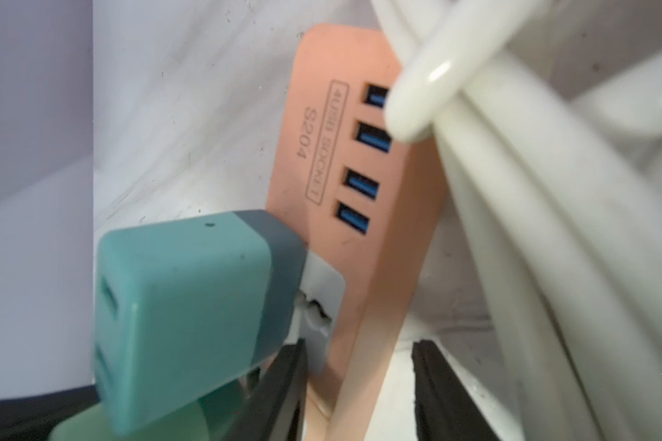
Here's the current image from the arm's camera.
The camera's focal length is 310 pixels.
Estimate the distance from the fingertips to the teal plug @ (200, 279).
Options: 0.053 m | 0.037 m

0.053 m

